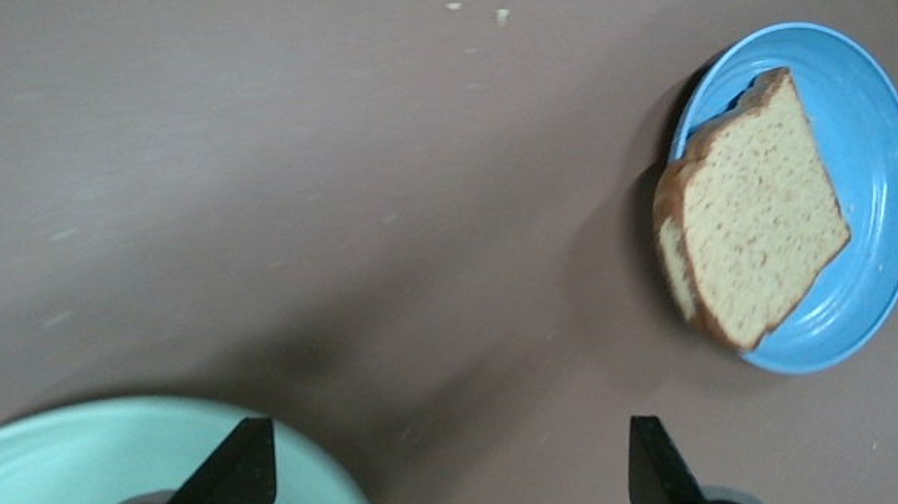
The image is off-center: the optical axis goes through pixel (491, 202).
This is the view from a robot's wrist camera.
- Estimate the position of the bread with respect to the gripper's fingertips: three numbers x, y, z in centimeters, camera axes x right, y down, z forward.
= (14.2, -5.0, 14.0)
